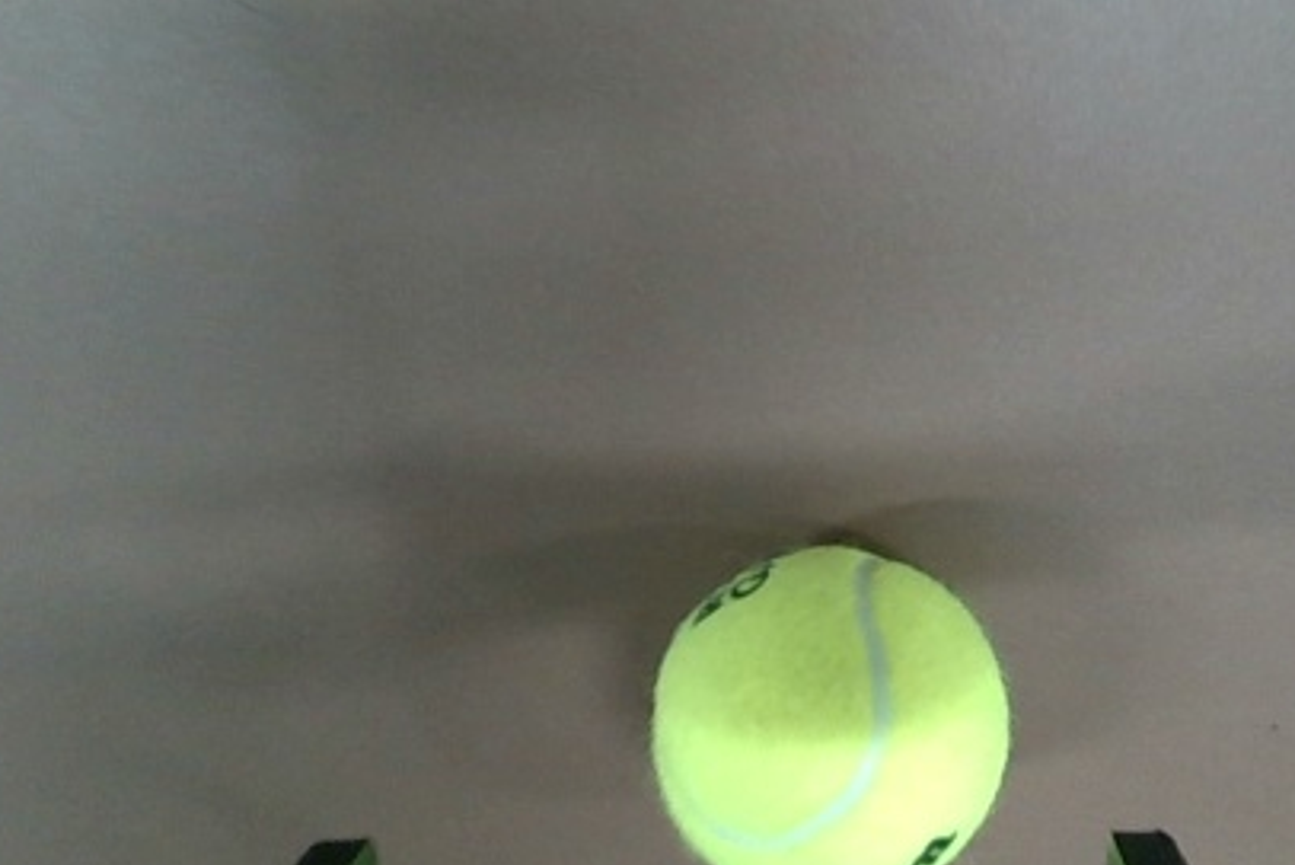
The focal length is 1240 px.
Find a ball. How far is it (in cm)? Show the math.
Pixel: (834, 726)
Opposite edges: (652, 726), (1009, 726)
Span in pixels = 1009 - 652 = 357 px
Physical span ≈ 6.4 cm
Distance = focal length × physical span / span in pixels = 1240 × 6.4 / 357 = 22.2 cm
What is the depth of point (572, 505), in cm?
25.7
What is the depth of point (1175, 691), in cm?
27.1
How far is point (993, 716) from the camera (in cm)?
22.4
